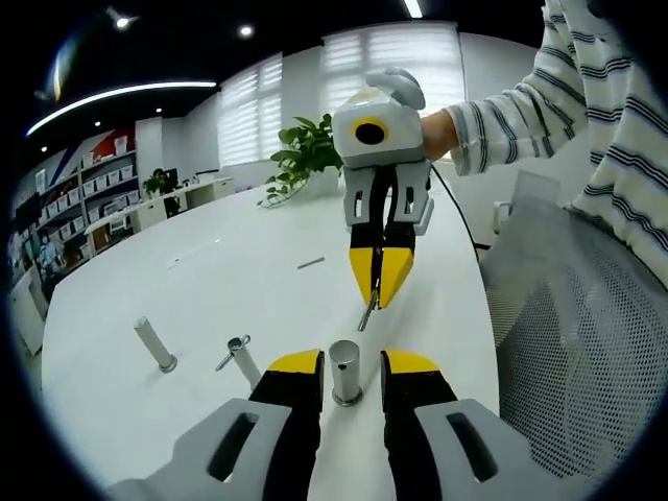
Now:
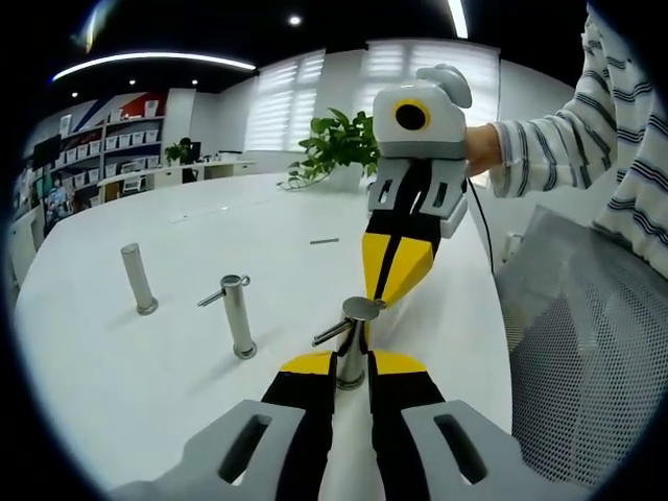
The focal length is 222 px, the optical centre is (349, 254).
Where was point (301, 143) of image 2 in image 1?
[272, 157]
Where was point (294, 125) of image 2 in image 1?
[264, 134]
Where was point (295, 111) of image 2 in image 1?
[263, 119]
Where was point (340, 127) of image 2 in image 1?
[309, 134]
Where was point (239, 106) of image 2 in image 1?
[207, 125]
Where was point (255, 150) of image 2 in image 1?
[230, 165]
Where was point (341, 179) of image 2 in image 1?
[319, 184]
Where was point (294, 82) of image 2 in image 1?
[257, 91]
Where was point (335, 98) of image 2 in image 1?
[300, 99]
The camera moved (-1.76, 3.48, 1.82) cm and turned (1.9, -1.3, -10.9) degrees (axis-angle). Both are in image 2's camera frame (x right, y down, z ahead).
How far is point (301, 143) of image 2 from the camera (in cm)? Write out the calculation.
In image 1: (272, 157)
Lens distortion: too large to triangulate
Depth by eye ≈ 83.1 cm
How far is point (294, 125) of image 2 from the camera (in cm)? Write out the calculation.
In image 1: (264, 134)
Lens distortion: too large to triangulate
Depth by eye ≈ 293.4 cm
